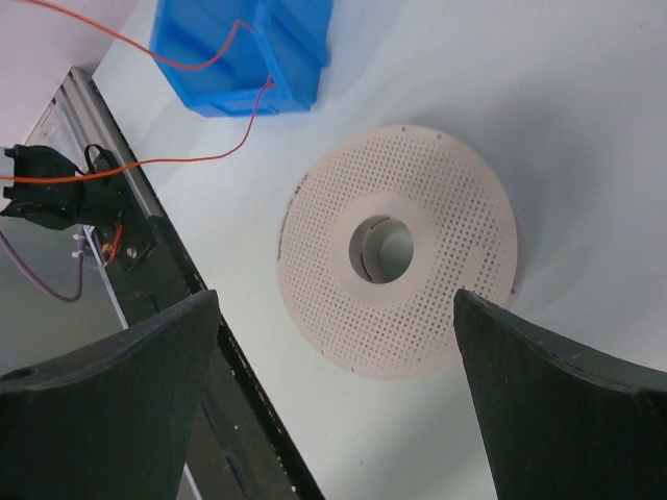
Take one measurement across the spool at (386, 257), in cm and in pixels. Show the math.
Actual span ~ 19.5 cm
Edge pixels: (305, 337), (484, 161)
Span in the image = sqrt((484 - 305)**2 + (337 - 161)**2) = 251 px
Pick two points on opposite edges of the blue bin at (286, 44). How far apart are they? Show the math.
Actual span ~ 16.9 cm
Edge pixels: (170, 58), (328, 58)
Span in the image = 328 - 170 = 158 px
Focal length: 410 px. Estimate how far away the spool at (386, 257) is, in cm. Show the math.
Depth = focal length * actual span / span in the image = 410 * 19.5 / 251 = 31.9 cm
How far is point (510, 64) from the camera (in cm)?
34.9
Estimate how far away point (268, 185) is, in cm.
46.4
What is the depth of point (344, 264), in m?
0.332
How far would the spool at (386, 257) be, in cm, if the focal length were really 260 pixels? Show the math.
Depth = focal length * actual span / span in the image = 260 * 19.5 / 251 = 20.2 cm
